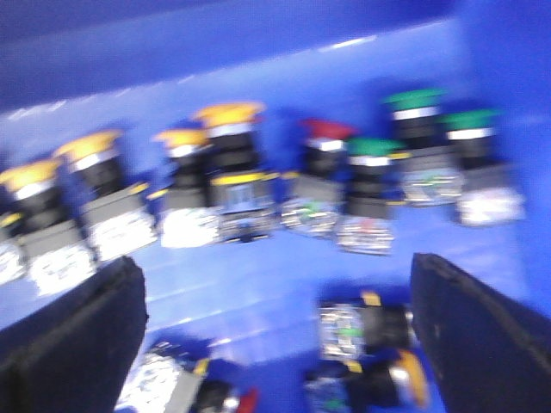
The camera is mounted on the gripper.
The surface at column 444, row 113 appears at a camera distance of two hundred ninety-eight millimetres.
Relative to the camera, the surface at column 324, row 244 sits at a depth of two hundred ninety-seven millimetres.
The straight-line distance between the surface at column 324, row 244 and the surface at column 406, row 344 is eighty-four millimetres.
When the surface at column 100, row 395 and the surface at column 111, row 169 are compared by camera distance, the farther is the surface at column 111, row 169.
